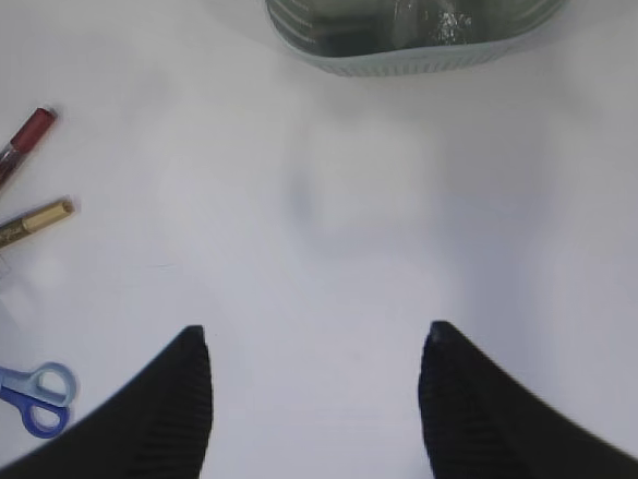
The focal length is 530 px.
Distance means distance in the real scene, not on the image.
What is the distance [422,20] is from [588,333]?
21.8cm

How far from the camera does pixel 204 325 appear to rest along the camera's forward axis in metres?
0.371

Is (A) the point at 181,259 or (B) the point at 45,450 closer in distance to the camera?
(B) the point at 45,450

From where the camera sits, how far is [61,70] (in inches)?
14.83

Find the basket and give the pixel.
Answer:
(402, 50)

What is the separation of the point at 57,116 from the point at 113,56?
59 millimetres

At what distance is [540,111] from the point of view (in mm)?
327

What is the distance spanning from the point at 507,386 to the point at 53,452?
6.9cm

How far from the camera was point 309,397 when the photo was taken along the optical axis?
362 mm

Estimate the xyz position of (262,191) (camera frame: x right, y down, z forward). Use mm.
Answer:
(-38, -32, 359)

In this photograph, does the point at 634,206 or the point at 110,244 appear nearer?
the point at 634,206

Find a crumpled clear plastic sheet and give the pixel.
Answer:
(430, 18)

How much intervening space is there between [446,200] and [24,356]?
0.320 meters

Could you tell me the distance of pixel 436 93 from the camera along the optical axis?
33.7cm

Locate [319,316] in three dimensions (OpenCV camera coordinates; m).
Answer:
(0.000, 0.052, 0.358)

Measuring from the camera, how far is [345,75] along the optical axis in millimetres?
327

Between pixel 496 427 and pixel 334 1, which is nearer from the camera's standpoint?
pixel 496 427

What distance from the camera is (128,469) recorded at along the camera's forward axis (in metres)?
0.069

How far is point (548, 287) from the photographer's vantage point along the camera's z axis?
33.3cm
